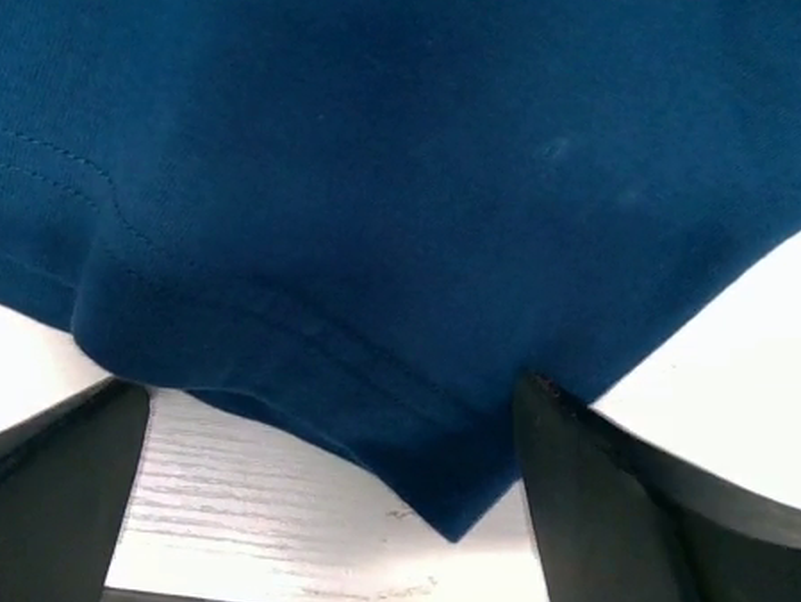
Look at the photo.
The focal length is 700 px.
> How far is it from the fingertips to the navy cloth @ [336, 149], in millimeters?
Around 54 mm to the navy cloth @ [336, 149].
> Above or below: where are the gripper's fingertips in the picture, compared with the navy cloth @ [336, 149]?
In the picture, the gripper's fingertips are below the navy cloth @ [336, 149].
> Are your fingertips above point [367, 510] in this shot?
Yes.
